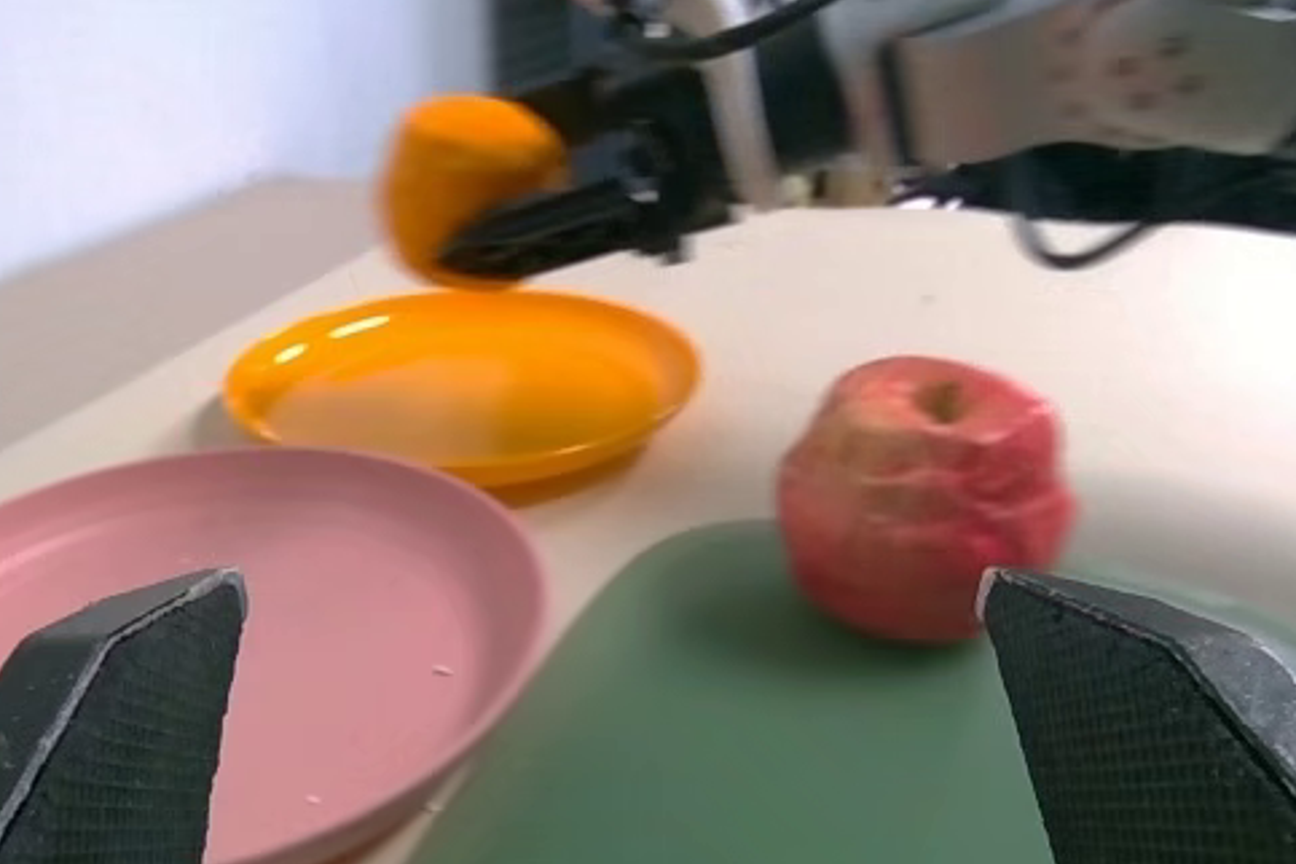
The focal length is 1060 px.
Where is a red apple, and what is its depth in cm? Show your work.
Position in the image: (921, 481)
Edges: (779, 500), (1071, 500)
Apparent size = 1071 - 779 = 292 px
Actual size ≈ 7.3 cm
Depth = focal length · actual size / apparent size = 1060 · 7.3 / 292 = 26.5 cm
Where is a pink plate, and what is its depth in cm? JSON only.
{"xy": [395, 583], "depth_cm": 31.8}
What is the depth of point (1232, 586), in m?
0.312
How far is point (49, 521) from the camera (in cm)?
33.6
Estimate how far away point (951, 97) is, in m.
0.293
